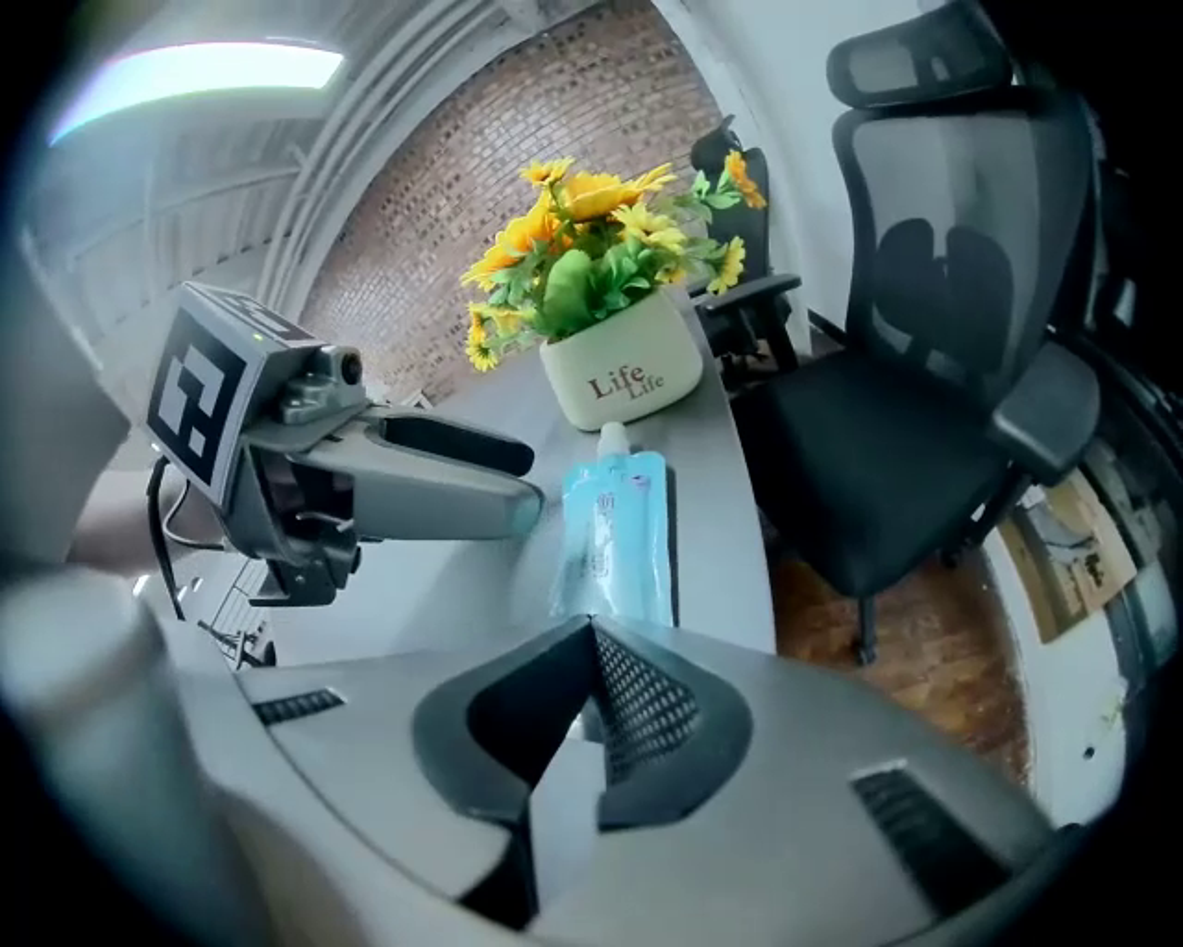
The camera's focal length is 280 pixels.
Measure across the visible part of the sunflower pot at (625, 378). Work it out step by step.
True size ≈ 11.2 cm
Opposite edges: (557, 396), (692, 335)
Size in the image = √((692 - 557)² + (396 - 335)²) = 148 px
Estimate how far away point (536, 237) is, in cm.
13.1
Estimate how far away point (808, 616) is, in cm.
55.9
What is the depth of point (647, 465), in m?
0.157
